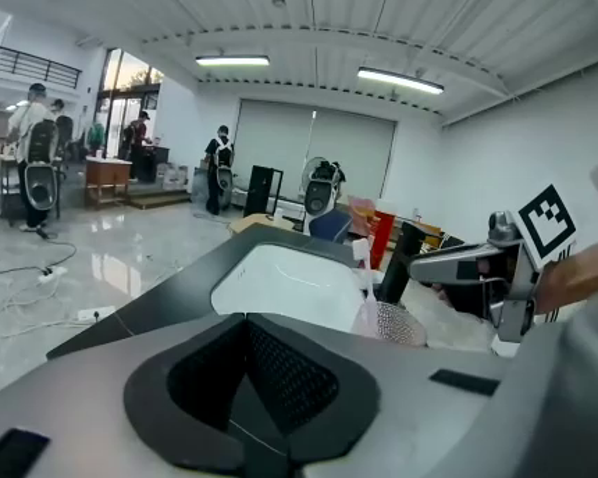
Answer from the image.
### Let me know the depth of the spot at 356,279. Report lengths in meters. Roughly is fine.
0.53 meters

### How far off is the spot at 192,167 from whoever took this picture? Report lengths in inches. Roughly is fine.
167 inches

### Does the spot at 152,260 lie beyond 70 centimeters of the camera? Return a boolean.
true

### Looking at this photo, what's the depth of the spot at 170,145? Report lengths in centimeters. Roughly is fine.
401 centimeters

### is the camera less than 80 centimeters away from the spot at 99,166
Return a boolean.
false

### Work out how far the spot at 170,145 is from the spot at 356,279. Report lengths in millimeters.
5217 millimeters

